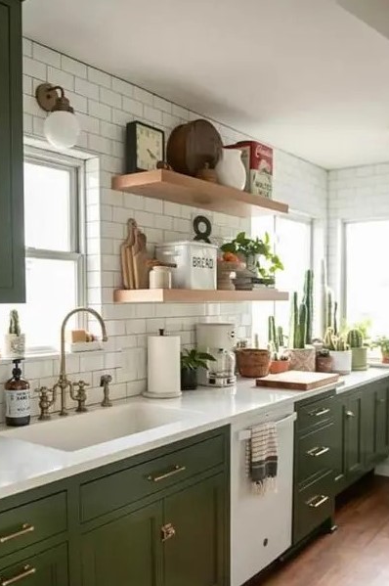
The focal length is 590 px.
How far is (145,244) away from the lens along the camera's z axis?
311cm

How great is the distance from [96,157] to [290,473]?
1883mm

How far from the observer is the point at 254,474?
2.68m

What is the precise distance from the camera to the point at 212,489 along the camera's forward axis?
2.47 m

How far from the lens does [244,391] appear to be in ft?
10.5

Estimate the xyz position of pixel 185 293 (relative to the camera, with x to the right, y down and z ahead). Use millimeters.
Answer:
(-47, 2, 2944)

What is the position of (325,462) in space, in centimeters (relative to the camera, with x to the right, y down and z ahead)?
(78, 100, 350)

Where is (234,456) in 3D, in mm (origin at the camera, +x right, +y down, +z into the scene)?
(176, 727, 2612)

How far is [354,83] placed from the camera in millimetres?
3138

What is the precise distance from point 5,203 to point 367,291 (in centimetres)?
380

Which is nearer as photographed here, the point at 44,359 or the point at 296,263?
the point at 44,359

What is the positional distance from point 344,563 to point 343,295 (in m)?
2.56

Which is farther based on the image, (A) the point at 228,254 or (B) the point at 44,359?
(A) the point at 228,254

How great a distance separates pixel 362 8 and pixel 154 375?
1.82 meters

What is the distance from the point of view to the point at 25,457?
6.13ft

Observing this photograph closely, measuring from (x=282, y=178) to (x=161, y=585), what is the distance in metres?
3.17

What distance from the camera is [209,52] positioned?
273 centimetres

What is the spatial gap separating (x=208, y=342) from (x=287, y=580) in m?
1.33

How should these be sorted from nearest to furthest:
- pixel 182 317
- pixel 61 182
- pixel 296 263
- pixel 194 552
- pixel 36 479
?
pixel 36 479
pixel 194 552
pixel 61 182
pixel 182 317
pixel 296 263

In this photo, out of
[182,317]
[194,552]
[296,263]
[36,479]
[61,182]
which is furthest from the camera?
[296,263]

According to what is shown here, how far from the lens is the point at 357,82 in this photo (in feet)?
10.2

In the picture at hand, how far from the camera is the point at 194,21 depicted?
2427mm

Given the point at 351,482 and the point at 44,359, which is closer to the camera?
the point at 44,359
